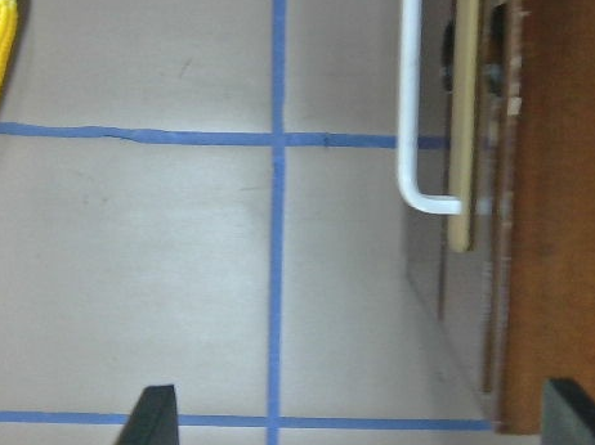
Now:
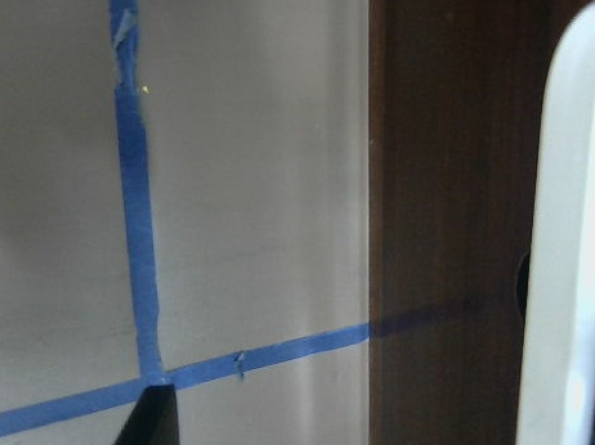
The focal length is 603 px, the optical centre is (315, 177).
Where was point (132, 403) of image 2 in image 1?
[265, 146]
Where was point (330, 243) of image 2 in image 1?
[386, 77]
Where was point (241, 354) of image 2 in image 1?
[327, 134]
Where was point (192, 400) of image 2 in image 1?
[297, 154]
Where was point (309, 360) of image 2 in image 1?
[367, 150]
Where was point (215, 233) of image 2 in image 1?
[318, 57]
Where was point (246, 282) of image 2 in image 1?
[334, 90]
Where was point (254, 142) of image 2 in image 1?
[343, 8]
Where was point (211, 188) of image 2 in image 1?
[318, 31]
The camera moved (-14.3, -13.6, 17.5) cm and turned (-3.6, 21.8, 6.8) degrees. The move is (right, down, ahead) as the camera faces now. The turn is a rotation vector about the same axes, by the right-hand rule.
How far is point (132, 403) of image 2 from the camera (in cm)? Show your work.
Match in image 1: (265, 146)
Lens distortion: small
With the camera's turn undone = (265, 146) rotated by (3.6, -21.8, -6.8) degrees = (7, 123)
Disparity in y = 123 − 403 = -280 px
Pixels from centre = 123 − 177 = -54 px
Depth = (focal length × move down − pixels from centre × move ahead) / disparity = (603 × (-13.6) − (-54) × 17.5) / (-280) = (-8200.8 − (-945)) / (-280) = -7255.8 / (-280) = 25.9 cm
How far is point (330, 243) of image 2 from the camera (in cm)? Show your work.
Match in image 1: (386, 77)
Lens distortion: small
With the camera's turn undone = (386, 77) rotated by (3.6, -21.8, -6.8) degrees = (137, 39)
Disparity in y = 39 − 243 = -204 px
Pixels from centre = 39 − 177 = -138 px
Depth = (focal length × move down − pixels from centre × move ahead) / disparity = (603 × (-13.6) − (-138) × 17.5) / (-204) = (-8200.8 − (-2415)) / (-204) = -5785.8 / (-204) = 28.4 cm
